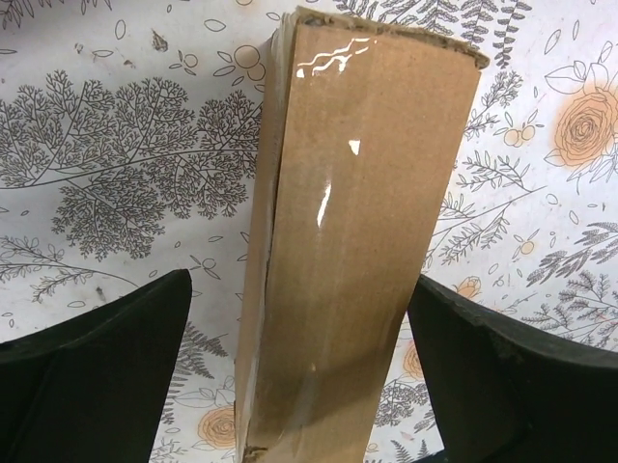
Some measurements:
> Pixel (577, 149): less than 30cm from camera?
yes
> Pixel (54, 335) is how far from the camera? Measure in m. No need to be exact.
around 0.08m
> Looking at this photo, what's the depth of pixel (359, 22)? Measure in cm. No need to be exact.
around 9cm
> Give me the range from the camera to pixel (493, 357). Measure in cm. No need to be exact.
around 8cm
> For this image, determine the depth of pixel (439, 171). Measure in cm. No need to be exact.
around 11cm
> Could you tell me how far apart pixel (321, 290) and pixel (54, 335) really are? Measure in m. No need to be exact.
around 0.07m
